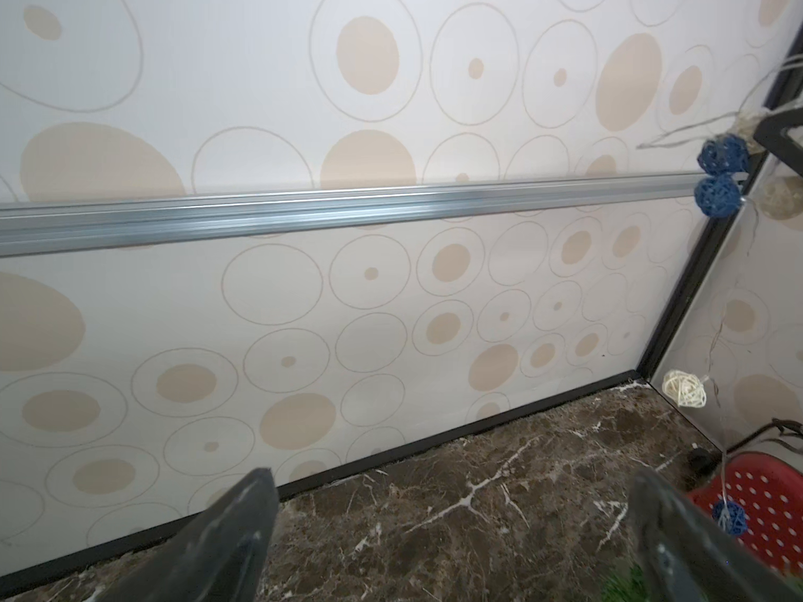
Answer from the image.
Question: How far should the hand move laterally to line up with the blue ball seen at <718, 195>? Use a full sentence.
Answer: The sideways correction needed to align the end effector with the blue ball seen at <718, 195> is 19.0 cm right.

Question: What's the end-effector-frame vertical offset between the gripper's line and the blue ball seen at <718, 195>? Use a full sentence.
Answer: In the gripper's own frame, the blue ball seen at <718, 195>'s up/down displacement from the approach line is 2.9 cm up.

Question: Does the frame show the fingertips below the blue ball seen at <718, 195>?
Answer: Yes.

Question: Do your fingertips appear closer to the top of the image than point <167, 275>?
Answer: No.

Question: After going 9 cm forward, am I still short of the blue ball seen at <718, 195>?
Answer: Yes

